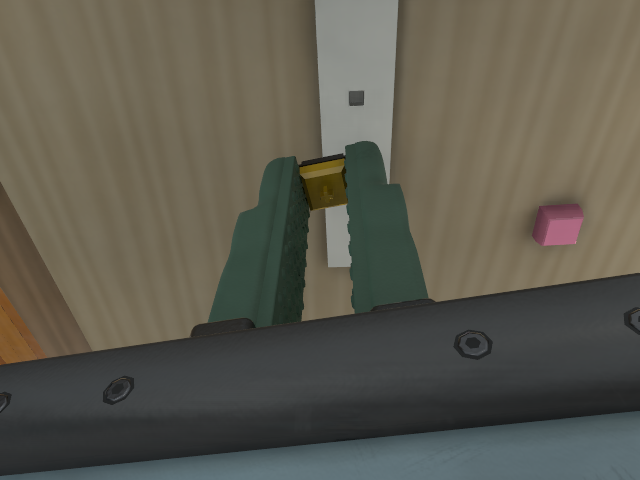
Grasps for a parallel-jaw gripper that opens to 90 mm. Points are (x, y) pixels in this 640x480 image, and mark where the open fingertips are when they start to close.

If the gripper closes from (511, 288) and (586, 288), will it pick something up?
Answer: No

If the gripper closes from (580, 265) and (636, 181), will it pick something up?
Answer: No

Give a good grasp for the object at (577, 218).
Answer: [[513, 223], [597, 220]]

